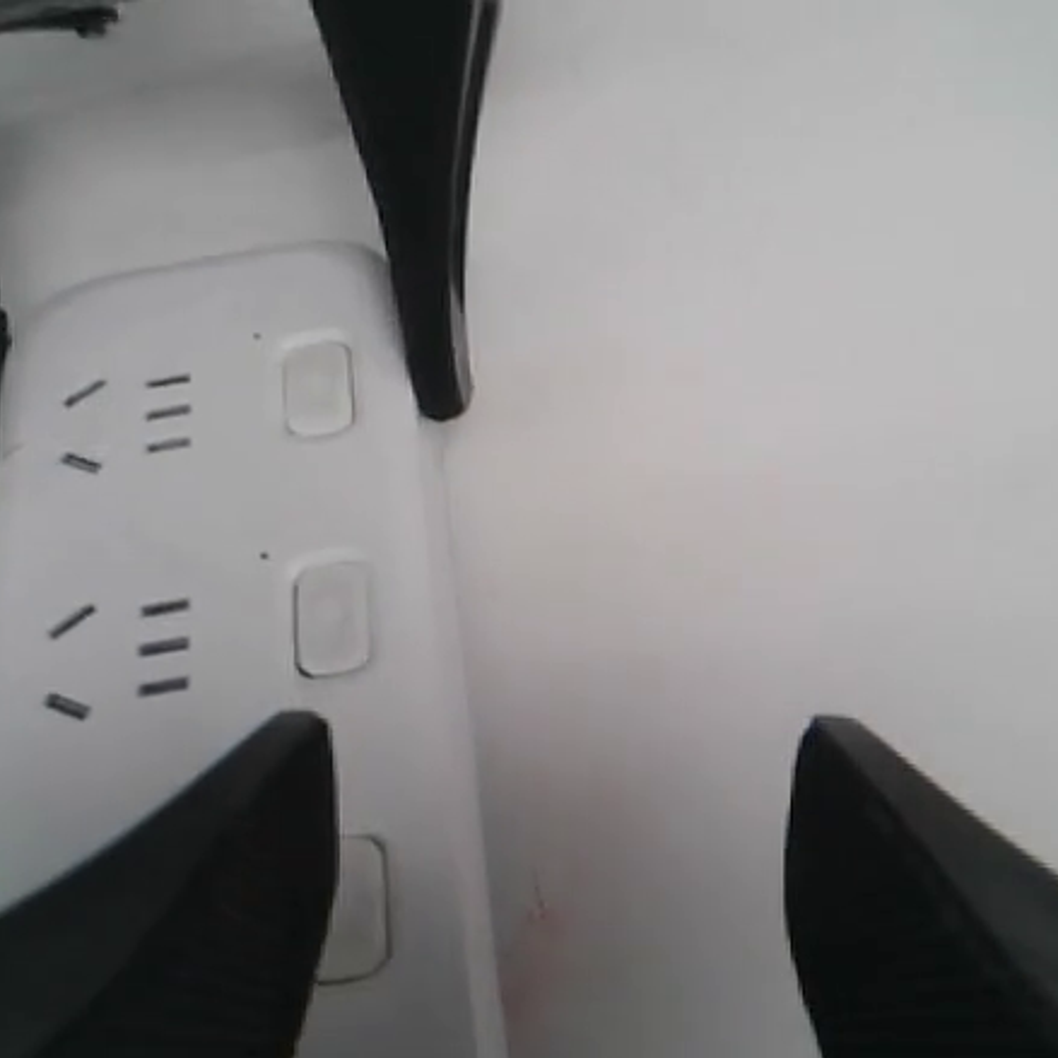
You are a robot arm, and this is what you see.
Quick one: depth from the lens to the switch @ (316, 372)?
Approx. 19.9 cm
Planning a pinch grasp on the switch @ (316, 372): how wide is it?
Approx. 1.1 cm
